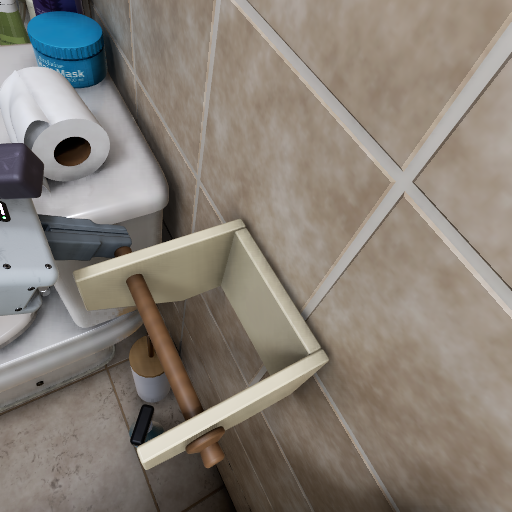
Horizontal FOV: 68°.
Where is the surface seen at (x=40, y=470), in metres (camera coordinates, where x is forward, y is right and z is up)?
(0.896, -0.508, -0.505)

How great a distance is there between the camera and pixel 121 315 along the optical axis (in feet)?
2.404

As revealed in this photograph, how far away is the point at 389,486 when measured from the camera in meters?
0.284

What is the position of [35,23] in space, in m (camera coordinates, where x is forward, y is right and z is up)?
(0.515, -0.299, 0.315)

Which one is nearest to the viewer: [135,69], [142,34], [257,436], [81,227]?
[81,227]

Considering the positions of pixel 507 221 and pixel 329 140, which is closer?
pixel 507 221

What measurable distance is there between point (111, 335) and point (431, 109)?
720 mm

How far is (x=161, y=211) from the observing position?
52.1 centimetres

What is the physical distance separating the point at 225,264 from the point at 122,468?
0.796m

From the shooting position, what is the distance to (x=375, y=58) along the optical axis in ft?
0.575

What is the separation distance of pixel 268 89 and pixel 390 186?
116 millimetres

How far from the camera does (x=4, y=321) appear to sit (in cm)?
64.6

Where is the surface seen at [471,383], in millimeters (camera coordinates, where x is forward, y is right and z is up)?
(187, 106, -63)

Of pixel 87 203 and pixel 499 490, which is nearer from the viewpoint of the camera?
pixel 499 490

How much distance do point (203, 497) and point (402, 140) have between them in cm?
101.3

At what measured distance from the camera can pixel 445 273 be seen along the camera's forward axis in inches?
7.08

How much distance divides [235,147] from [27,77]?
0.274m

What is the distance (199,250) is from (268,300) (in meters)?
0.077

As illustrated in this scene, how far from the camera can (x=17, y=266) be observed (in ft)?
0.777

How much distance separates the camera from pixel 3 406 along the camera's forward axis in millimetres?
945

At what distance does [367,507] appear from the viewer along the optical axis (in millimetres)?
325

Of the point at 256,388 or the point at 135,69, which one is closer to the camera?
the point at 256,388

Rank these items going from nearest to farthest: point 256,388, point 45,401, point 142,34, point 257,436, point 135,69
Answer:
point 256,388 < point 142,34 < point 135,69 < point 257,436 < point 45,401
